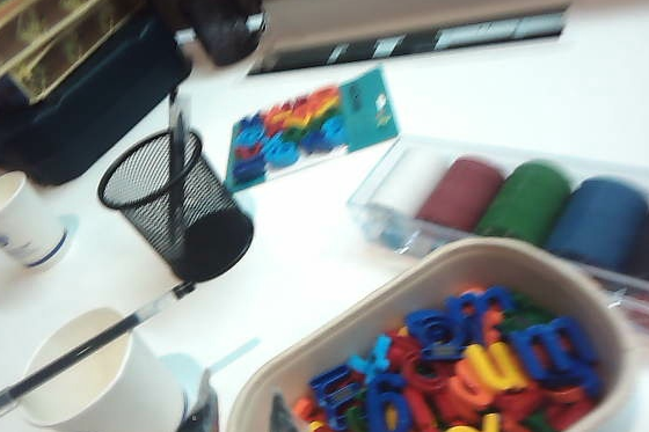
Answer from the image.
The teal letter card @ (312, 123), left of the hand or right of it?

right

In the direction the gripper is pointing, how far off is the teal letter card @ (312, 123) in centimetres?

around 41.4 centimetres

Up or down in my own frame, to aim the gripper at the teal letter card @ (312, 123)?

down

